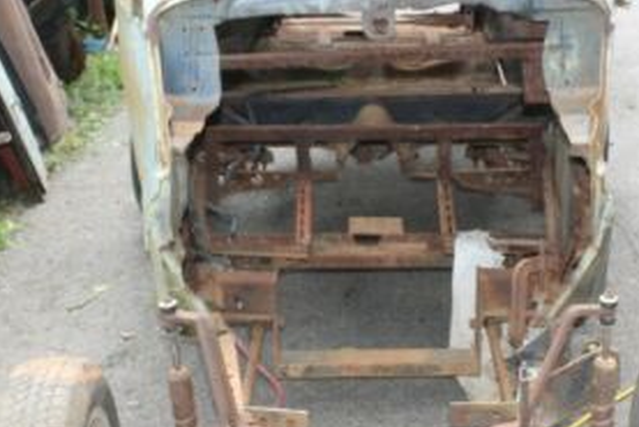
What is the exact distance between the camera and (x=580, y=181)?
4.42 metres

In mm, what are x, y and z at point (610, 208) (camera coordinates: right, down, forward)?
(1056, -17, 4122)

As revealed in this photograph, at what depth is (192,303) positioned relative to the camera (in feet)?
12.6

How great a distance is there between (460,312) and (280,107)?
1365 millimetres

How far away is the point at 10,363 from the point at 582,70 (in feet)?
9.08

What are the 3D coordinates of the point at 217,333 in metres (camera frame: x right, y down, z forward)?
(-0.31, 0.37, 3.52)

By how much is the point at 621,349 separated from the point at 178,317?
2.30 meters

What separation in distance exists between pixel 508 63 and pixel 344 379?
1903mm

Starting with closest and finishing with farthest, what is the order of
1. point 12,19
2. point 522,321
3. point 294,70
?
point 522,321 < point 294,70 < point 12,19

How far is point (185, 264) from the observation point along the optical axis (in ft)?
14.9

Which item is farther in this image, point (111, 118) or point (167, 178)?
point (111, 118)

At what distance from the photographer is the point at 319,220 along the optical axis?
241 inches

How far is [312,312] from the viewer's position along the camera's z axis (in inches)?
208

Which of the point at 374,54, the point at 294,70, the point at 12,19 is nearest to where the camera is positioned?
the point at 374,54

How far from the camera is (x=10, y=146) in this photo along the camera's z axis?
21.7ft

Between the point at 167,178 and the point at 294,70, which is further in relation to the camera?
the point at 294,70

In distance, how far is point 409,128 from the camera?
194 inches

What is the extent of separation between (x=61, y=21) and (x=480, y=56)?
4678 mm

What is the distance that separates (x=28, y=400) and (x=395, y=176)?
3717mm

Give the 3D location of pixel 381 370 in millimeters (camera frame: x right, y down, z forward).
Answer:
(222, 559, 4058)

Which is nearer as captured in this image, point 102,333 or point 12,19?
point 102,333

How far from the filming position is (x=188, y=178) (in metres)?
4.51

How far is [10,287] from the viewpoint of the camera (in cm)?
577
